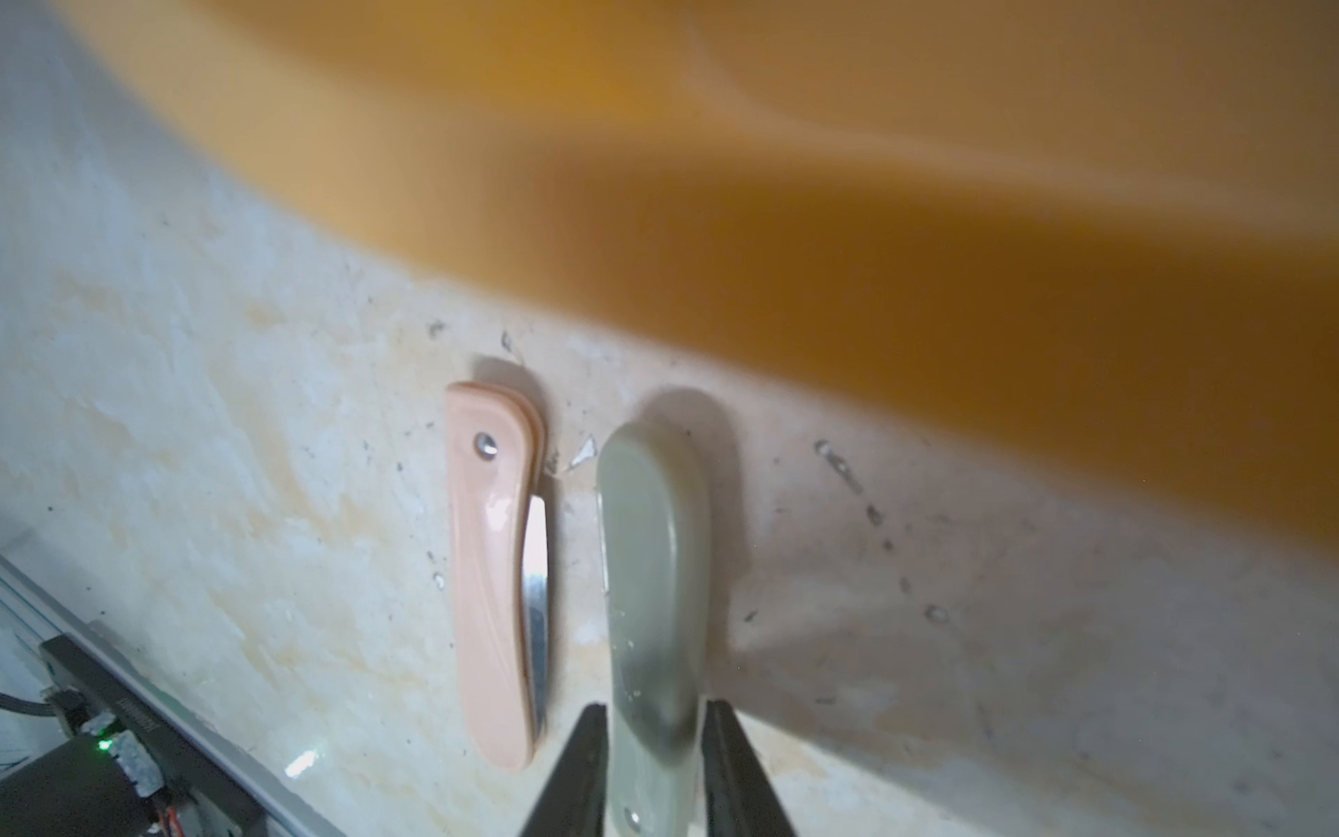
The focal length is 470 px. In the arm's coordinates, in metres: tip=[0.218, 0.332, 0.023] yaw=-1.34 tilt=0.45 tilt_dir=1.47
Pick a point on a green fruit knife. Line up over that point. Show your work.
Green fruit knife: at (653, 566)
Spot straight below the gripper: (663, 703)
Offset right in the image: about -0.002 m
Offset up in the image: about 0.029 m
Image right, in the arm's axes = (cos(yaw), sin(yaw)) = (cos(-1.34), sin(-1.34)) = (0.229, -0.973)
Image up, in the arm's axes = (-sin(yaw), cos(yaw)) = (0.973, 0.229)
Move = offset right * image right + offset up * image up = -0.002 * (0.229, -0.973) + 0.029 * (0.973, 0.229) = (0.028, 0.009) m
Goal = tip + move = (0.218, 0.332) + (0.028, 0.009) = (0.246, 0.341) m
Distance to move = sqrt(0.028^2 + 0.009^2) = 0.029 m
Lined up to begin with (within 0.02 m)? 0.029 >= 0.02, so no
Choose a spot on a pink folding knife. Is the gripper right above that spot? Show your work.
Pink folding knife: at (493, 580)
Spot straight below the gripper: (663, 703)
Offset right in the image: about -0.040 m
Offset up in the image: about 0.016 m
Image right, in the arm's axes = (cos(yaw), sin(yaw)) = (cos(-1.34), sin(-1.34)) = (0.229, -0.973)
Image up, in the arm's axes = (-sin(yaw), cos(yaw)) = (0.973, 0.229)
Move = offset right * image right + offset up * image up = -0.040 * (0.229, -0.973) + 0.016 * (0.973, 0.229) = (0.006, 0.043) m
Goal = tip + move = (0.218, 0.332) + (0.006, 0.043) = (0.224, 0.375) m
Distance to move = sqrt(0.006^2 + 0.043^2) = 0.043 m
Lined up (within 0.02 m)? 0.043 >= 0.02, so no
